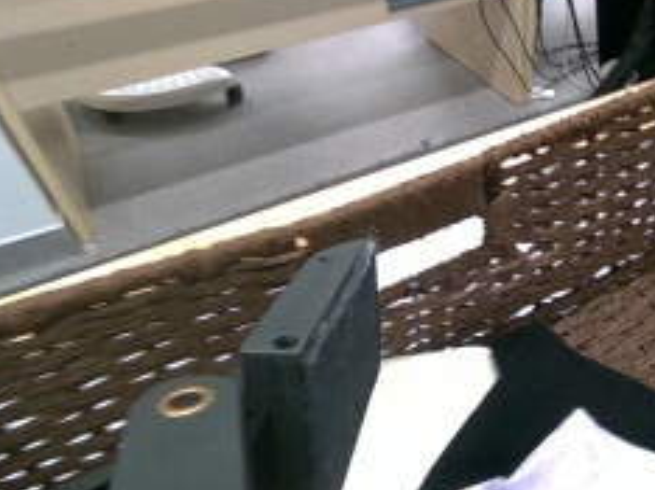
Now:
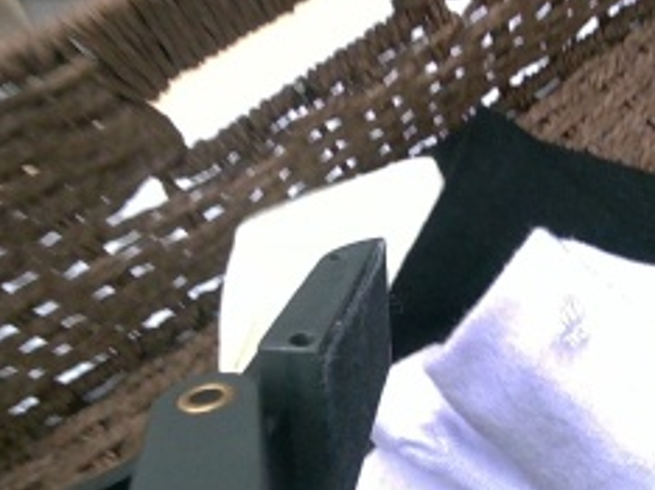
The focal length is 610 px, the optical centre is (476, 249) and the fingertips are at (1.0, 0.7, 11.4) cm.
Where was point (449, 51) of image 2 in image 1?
[512, 276]
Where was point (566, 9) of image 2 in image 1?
[591, 259]
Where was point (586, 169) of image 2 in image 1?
[600, 374]
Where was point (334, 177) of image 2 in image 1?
[411, 349]
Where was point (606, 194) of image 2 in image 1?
[614, 394]
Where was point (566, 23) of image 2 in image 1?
[589, 267]
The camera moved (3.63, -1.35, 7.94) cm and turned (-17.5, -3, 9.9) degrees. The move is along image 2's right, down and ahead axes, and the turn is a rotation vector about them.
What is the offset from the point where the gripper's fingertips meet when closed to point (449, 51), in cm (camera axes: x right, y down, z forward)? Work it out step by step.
Match in image 1: (512, 276)
Lens distortion: small
Corrected for the turn = (512, 276) rotated by (17.5, 3, -9.9) degrees = (534, 77)
Shift in x = 534 − 449 = 85 px
Pixels from centre = 534 − 476 = 58 px
Depth = (focal length × move right − pixels from centre × move ahead) / shift = (610 × 3.63 − 58 × 7.94) / 85 = (2214.3 − 460.52) / 85 = 1753.78 / 85 = 20.6 cm
Right of the camera = (x − centre x) × depth / focal length = (449 − 476) × 20.6 / 610 = -0.9 cm
Down from the camera = (y − centre y) × depth / focal length = (51 − 249) × 20.6 / 610 = -6.7 cm
Offset = (right, down, depth) − fingertips = (-0.9, -6.7, 20.6) − (1.0, 0.7, 11.4) = (-1.9, -7.4, 9.2) cm
Between the fingers? no
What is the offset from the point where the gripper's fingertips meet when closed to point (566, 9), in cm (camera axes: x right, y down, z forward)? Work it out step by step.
Match in image 1: (591, 259)
Lens distortion: small
Corrected for the turn = (591, 259) rotated by (17.5, 3, -9.9) degrees = (614, 43)
Shift in x = 614 − 566 = 48 px
Pixels from centre = 614 − 476 = 138 px
Depth = (focal length × move right − pixels from centre × move ahead) / shift = (610 × 3.63 − 138 × 7.94) / 48 = (2214.3 − 1095.72) / 48 = 1118.58 / 48 = 23.3 cm
Right of the camera = (x − centre x) × depth / focal length = (566 − 476) × 23.3 / 610 = 3.4 cm
Down from the camera = (y − centre y) × depth / focal length = (9 − 249) × 23.3 / 610 = -9.2 cm
Offset = (right, down, depth) − fingertips = (3.4, -9.2, 23.3) − (1.0, 0.7, 11.4) = (2.4, -9.9, 11.9) cm
Between the fingers? no
